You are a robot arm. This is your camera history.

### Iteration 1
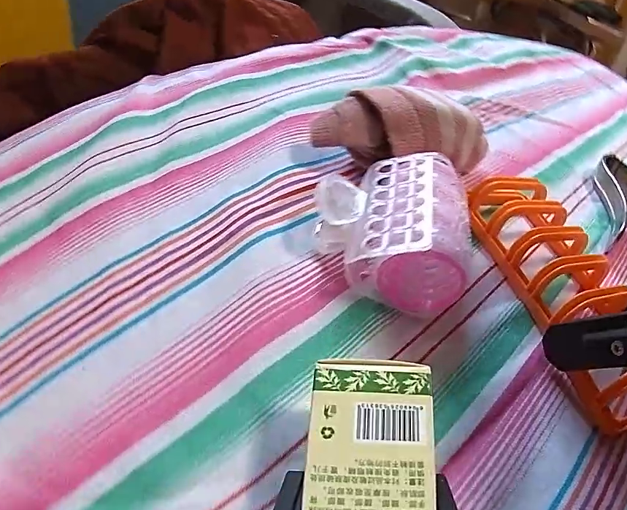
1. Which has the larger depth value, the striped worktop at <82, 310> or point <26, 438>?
the striped worktop at <82, 310>
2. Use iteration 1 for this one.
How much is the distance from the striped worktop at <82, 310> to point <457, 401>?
136 millimeters
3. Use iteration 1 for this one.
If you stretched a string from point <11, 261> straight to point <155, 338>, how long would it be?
84 millimeters

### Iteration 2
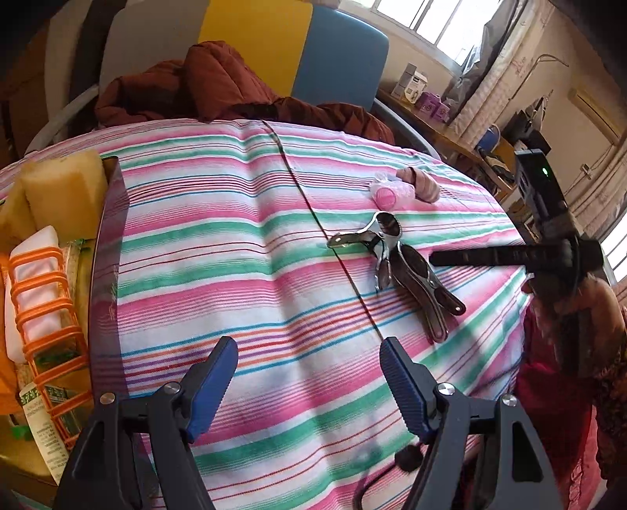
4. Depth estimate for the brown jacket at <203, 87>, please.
274 millimeters
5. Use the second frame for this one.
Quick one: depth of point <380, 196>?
292 millimeters
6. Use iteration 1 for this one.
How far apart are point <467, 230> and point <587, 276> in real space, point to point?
56 millimeters
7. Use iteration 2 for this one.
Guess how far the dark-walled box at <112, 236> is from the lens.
138 millimeters
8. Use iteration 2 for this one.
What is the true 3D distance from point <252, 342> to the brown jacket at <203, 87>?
386 millimeters
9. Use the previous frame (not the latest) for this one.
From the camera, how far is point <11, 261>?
161 millimeters
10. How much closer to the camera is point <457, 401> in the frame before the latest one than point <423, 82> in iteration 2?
732 millimeters
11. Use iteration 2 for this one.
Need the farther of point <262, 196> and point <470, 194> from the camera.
point <470, 194>
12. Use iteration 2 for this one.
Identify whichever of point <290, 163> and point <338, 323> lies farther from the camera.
point <290, 163>
